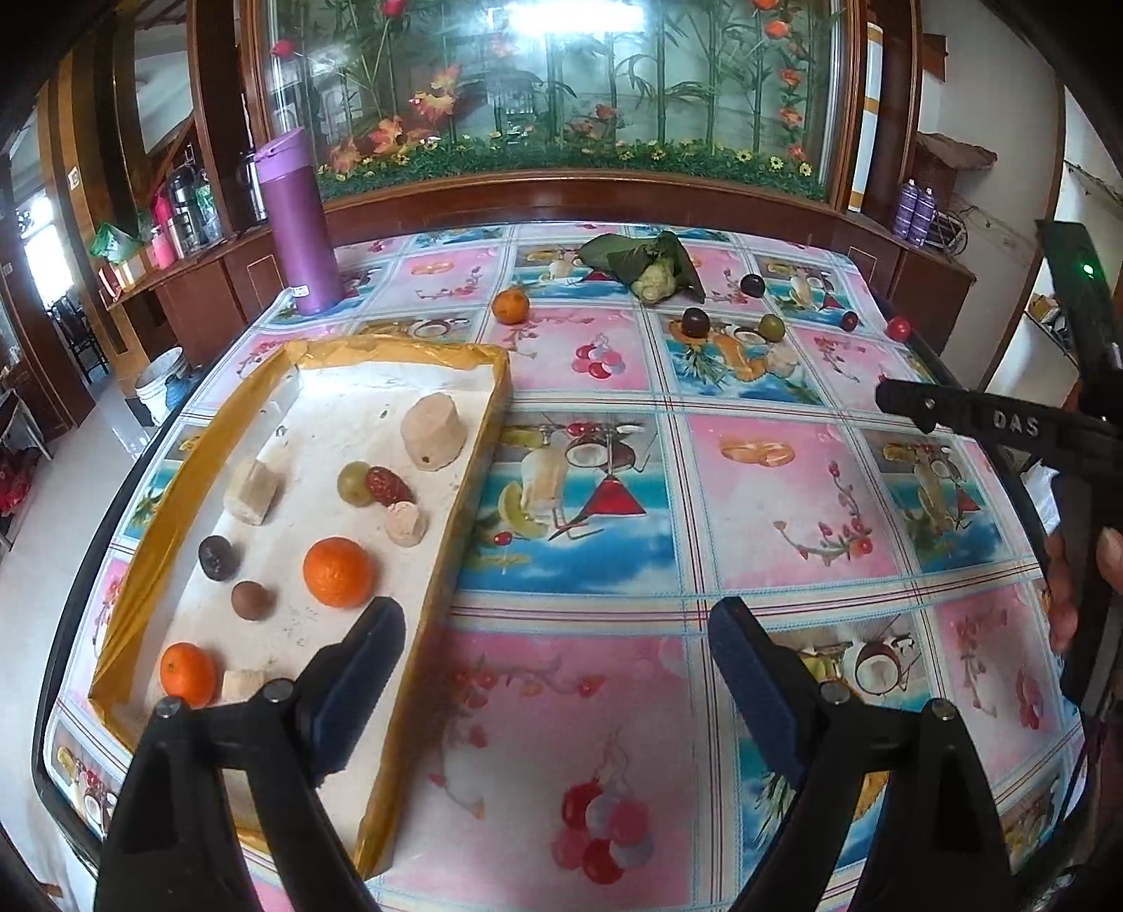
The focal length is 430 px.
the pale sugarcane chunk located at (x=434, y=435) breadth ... 0.03 meters
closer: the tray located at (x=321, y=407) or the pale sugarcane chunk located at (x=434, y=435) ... the pale sugarcane chunk
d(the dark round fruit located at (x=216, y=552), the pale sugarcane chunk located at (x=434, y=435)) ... 0.15 meters
